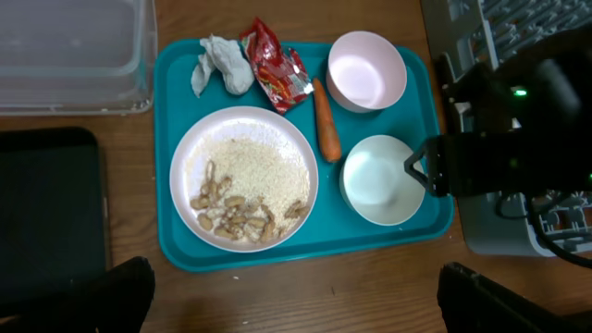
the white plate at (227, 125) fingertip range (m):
0.33
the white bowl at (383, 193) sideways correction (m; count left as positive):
-0.12
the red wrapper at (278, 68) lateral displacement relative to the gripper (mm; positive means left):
26
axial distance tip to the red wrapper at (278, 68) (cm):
37
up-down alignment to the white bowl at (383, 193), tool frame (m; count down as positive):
0.15
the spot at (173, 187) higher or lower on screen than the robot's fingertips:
higher
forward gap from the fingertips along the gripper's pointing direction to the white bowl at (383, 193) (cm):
29
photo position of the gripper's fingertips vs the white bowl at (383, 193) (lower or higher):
lower
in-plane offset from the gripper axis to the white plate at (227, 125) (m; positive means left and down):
(0.09, 0.05)
